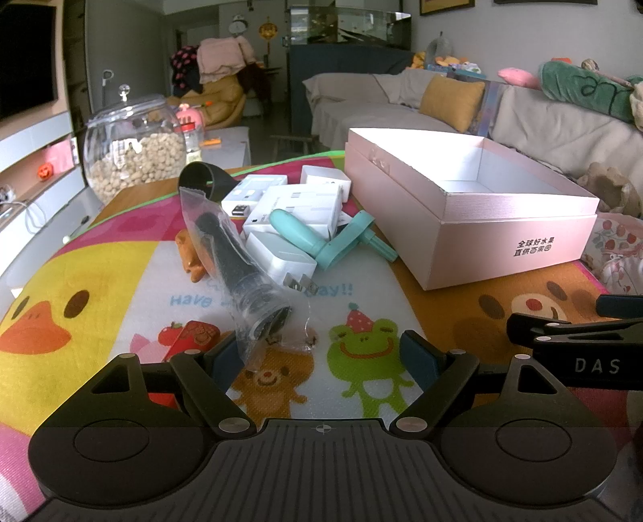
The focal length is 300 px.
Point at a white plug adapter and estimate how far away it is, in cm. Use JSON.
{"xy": [279, 257], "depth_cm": 17.5}
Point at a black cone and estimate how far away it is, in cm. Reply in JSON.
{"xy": [199, 179], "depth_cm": 28.5}
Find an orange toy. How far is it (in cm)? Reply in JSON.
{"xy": [189, 261], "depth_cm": 19.7}
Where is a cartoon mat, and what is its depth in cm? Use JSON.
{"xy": [120, 281], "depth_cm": 20.1}
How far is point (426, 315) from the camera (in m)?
0.18
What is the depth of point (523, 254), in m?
0.19
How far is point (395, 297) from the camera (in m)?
0.20
